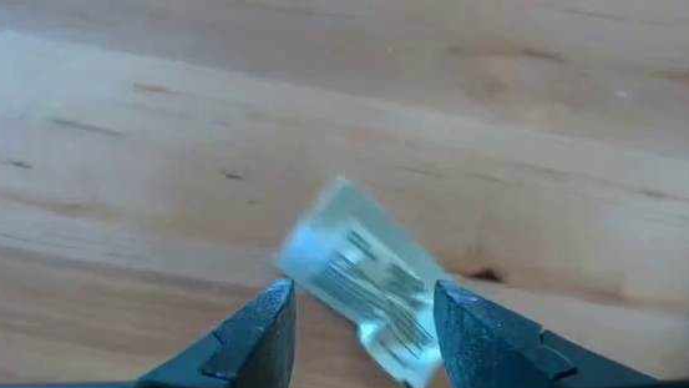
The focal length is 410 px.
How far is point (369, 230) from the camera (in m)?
0.119
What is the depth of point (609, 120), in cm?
11.5
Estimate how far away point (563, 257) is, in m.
0.124
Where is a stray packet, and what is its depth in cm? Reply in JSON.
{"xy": [351, 257], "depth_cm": 12.0}
